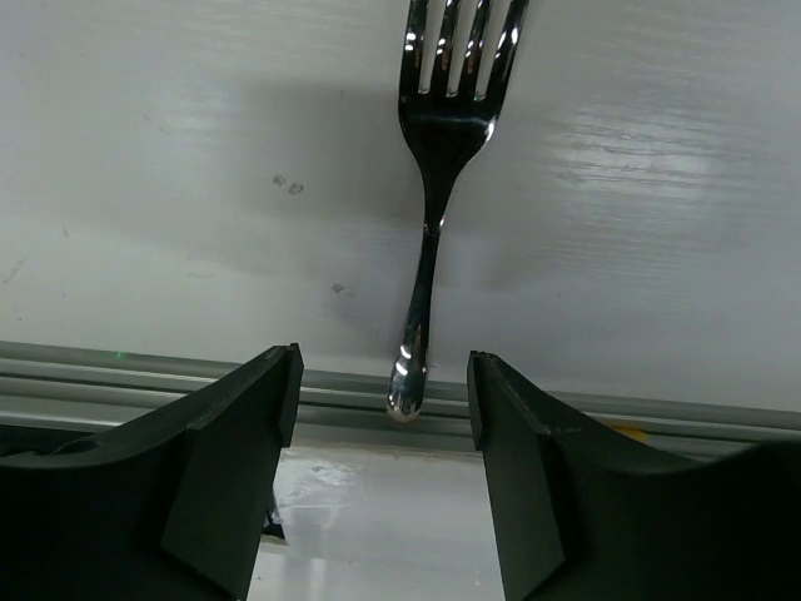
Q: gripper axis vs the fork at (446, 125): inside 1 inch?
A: no
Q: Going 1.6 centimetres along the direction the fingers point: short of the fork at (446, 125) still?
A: yes
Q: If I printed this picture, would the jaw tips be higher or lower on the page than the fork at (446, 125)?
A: lower
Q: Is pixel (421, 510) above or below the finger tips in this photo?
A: below
